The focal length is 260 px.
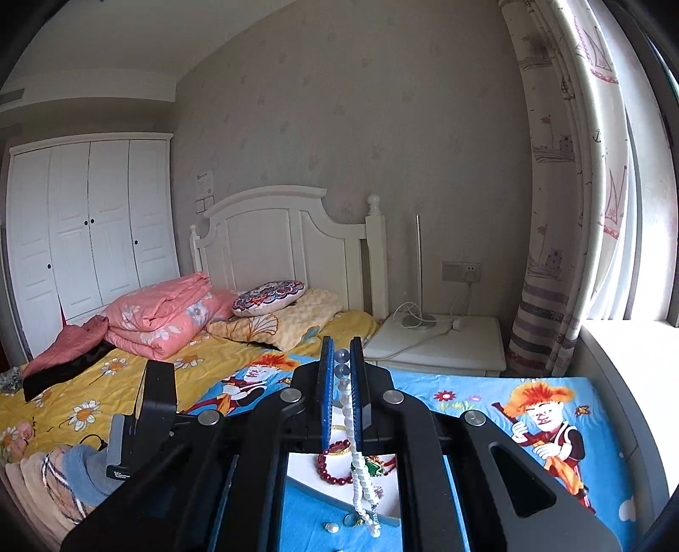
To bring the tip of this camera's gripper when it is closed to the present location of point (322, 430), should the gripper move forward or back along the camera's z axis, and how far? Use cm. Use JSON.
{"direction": "back", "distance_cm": 6.4}

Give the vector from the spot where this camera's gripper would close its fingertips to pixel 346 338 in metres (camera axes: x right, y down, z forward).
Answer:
(0.018, 0.197, 0.920)

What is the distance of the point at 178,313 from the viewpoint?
106.7 centimetres

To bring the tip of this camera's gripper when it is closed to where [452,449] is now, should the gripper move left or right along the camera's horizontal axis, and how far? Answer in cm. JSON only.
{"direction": "right", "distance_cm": 3.2}

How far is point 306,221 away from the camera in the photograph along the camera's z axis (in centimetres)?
132.4

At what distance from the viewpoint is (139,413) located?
13.2 centimetres

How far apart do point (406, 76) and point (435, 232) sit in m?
0.786

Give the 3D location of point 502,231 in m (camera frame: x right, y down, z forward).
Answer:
(0.686, -0.210, 0.950)

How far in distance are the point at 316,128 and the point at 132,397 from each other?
58.30 inches

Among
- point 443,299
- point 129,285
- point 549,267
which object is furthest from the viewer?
point 129,285

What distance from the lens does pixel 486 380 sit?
17.66 inches

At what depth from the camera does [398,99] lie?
99.8 cm

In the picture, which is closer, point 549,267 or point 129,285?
point 549,267

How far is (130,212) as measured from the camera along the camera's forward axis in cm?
163.3

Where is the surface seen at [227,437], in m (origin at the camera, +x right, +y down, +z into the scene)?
(-0.032, 0.044, 0.058)

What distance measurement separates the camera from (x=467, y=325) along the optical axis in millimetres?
997

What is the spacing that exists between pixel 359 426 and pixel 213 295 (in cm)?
144.5

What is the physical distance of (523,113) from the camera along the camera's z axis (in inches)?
29.65

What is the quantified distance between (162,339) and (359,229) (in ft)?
3.393

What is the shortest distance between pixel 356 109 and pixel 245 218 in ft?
2.994

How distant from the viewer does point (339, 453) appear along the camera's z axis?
1.084 feet

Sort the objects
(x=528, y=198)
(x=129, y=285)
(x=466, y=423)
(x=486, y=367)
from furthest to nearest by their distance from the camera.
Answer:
(x=129, y=285)
(x=528, y=198)
(x=486, y=367)
(x=466, y=423)

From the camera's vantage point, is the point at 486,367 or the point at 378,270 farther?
the point at 378,270

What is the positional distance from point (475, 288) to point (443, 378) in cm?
71.5

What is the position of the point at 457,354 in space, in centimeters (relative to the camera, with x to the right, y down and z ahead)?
(39.8, 25.2, 81.1)

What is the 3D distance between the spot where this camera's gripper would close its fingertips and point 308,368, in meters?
0.038

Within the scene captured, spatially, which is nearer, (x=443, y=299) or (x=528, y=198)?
(x=528, y=198)
